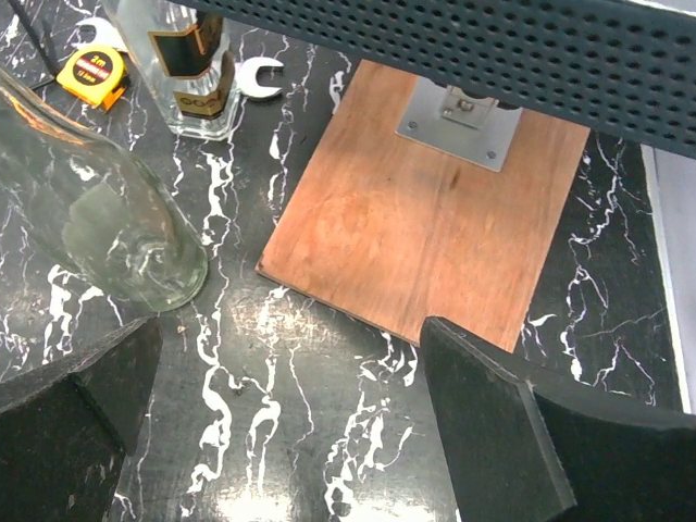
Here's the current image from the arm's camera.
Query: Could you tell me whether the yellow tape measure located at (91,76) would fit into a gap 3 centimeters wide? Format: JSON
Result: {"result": false}
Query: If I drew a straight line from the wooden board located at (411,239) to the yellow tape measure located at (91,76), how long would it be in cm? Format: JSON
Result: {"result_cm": 33.7}
